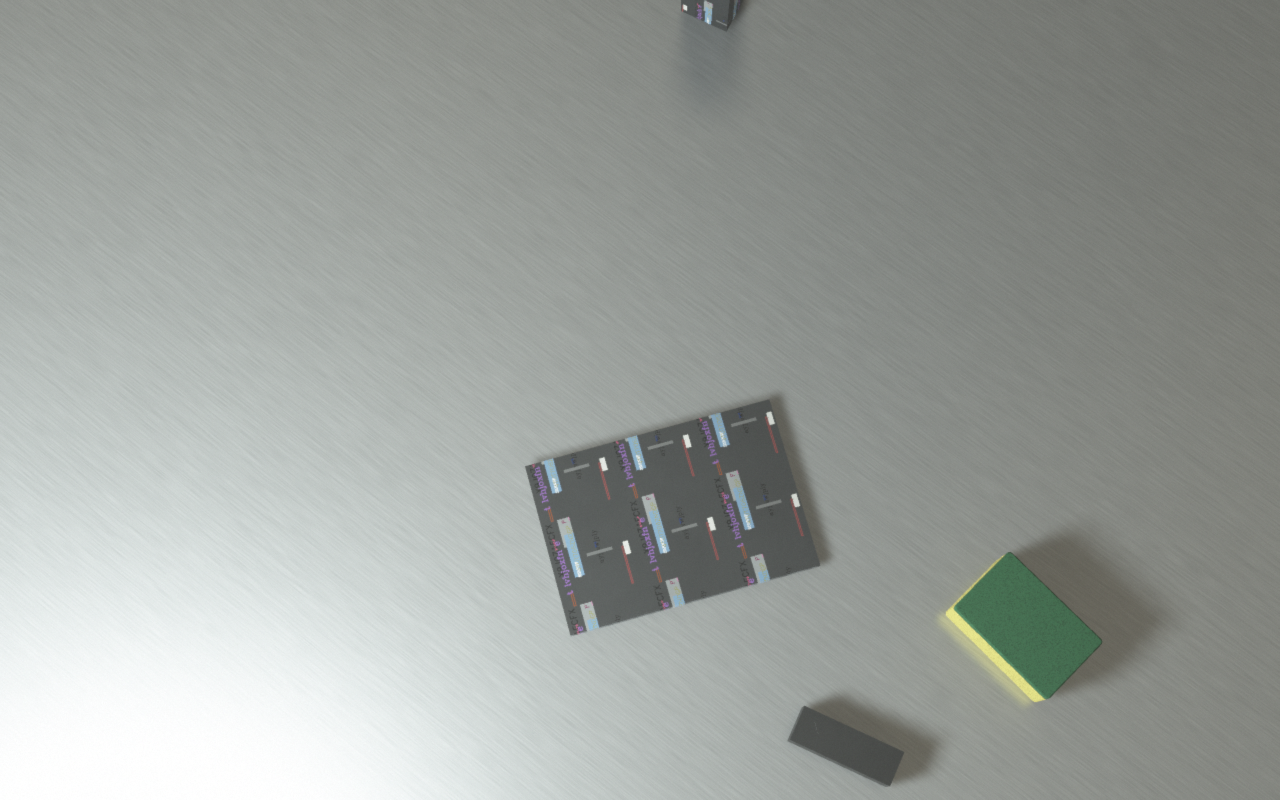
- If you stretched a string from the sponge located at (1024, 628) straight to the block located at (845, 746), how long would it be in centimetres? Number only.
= 16
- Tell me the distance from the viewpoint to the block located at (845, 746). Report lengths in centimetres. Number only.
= 121
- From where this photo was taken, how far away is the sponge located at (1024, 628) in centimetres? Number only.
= 121
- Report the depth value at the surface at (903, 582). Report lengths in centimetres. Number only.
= 126
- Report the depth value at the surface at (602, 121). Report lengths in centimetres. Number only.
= 136
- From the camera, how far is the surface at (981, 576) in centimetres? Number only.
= 125
